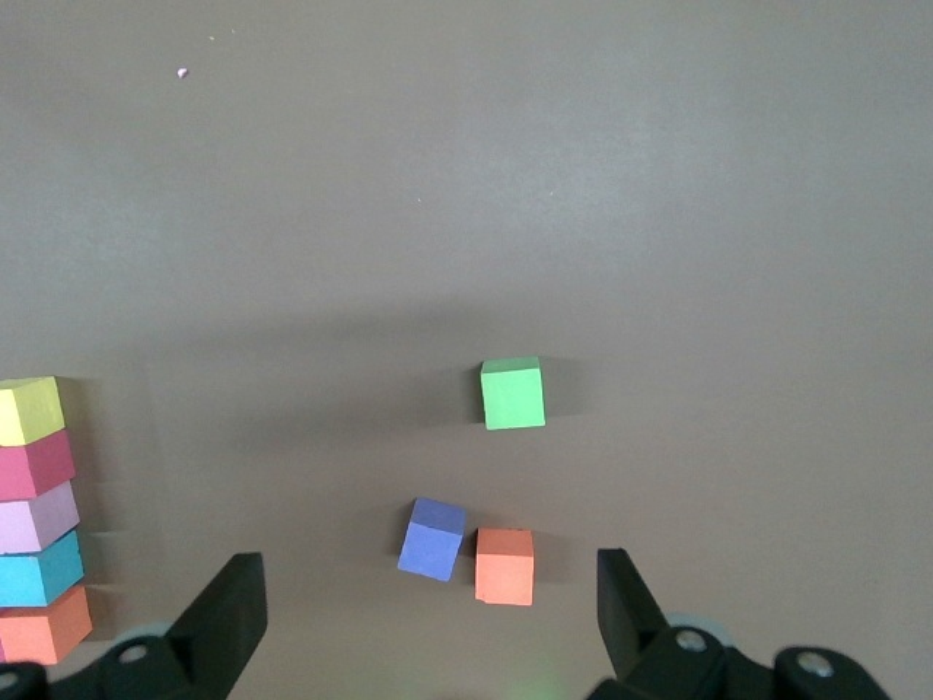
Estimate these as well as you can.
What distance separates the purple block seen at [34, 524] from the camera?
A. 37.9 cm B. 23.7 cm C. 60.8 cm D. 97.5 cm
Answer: C
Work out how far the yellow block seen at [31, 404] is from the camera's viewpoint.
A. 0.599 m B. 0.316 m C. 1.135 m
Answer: A
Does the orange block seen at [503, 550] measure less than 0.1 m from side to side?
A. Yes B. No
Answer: A
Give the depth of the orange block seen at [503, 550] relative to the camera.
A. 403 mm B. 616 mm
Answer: B
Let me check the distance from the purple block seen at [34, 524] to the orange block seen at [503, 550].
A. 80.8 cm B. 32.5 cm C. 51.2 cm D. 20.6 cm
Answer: C
